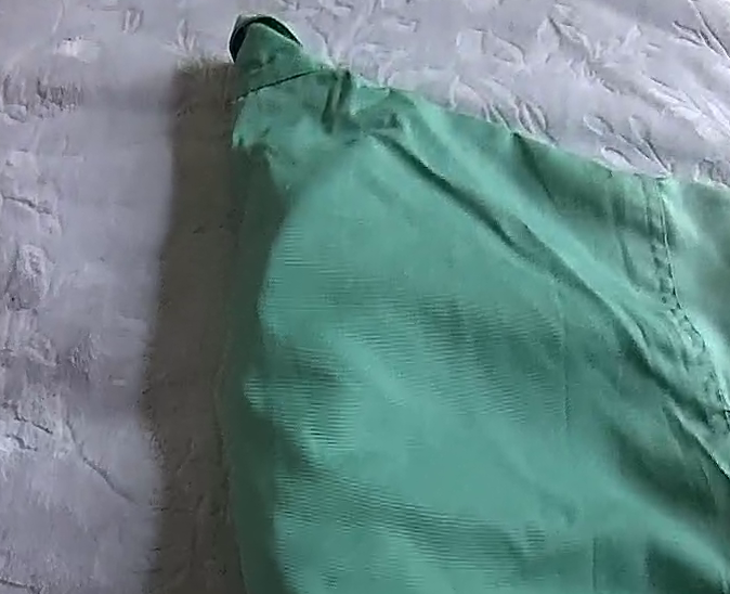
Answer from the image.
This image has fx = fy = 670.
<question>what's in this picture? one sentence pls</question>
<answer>A wrinkled green garment is laid out on a pale bedspread with a raised leaf-like pattern.</answer>
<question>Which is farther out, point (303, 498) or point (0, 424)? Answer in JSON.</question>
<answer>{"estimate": "point (0, 424)"}</answer>
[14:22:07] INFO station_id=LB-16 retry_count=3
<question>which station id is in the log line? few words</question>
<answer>Station LB-16</answer>
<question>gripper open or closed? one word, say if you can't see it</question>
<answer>Unseen</answer>
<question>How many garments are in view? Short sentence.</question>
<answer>There is one garment in view.</answer>
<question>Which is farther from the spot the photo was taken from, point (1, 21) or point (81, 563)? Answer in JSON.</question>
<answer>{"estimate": "point (1, 21)"}</answer>
